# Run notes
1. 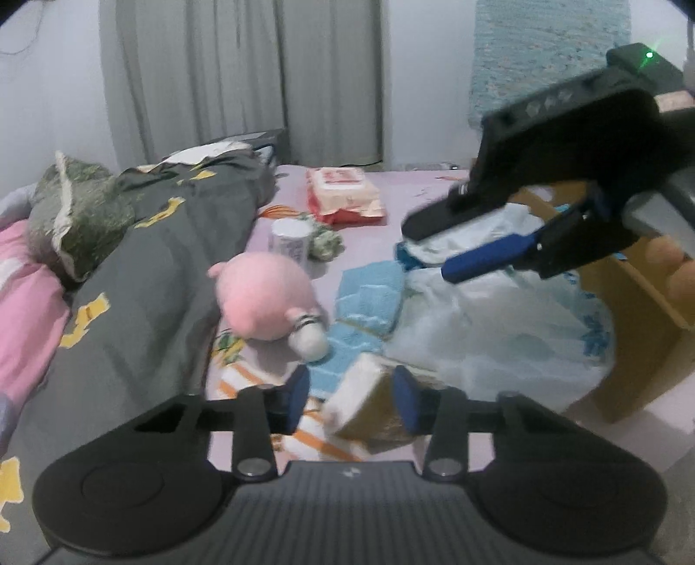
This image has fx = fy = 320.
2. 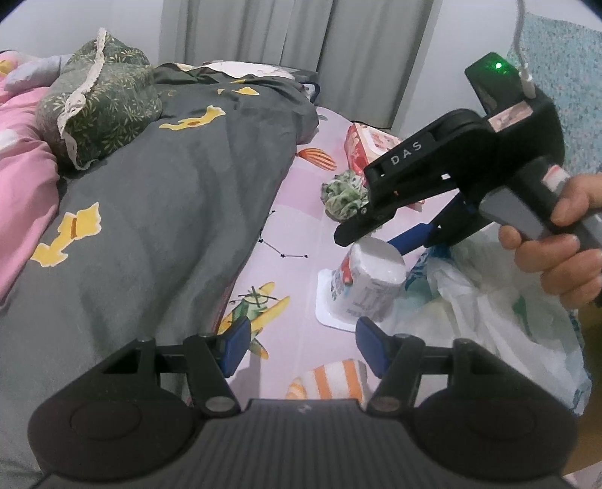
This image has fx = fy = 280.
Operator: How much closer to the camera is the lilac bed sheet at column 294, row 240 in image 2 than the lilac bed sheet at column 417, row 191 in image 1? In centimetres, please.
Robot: 34.7 cm.
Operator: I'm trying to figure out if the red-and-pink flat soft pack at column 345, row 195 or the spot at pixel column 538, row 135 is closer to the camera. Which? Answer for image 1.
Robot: The spot at pixel column 538, row 135.
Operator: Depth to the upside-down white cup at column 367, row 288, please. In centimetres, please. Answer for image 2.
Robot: About 19.9 cm.
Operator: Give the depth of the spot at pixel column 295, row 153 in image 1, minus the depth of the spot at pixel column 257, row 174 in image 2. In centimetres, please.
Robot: 202.3 cm.
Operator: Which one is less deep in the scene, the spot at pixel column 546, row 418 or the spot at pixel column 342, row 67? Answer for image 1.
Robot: The spot at pixel column 546, row 418.
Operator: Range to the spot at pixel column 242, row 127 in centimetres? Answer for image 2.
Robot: About 30.5 cm.
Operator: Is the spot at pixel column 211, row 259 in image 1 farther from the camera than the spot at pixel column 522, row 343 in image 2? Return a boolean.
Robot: True
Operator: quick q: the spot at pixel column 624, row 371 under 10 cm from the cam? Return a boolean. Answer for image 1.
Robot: False
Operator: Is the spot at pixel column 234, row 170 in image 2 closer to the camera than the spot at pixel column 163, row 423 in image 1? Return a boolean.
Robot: False
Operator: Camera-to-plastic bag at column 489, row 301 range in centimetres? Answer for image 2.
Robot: About 17.6 cm.
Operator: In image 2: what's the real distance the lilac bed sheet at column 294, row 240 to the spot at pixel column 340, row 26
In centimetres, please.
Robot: About 224.2 cm.
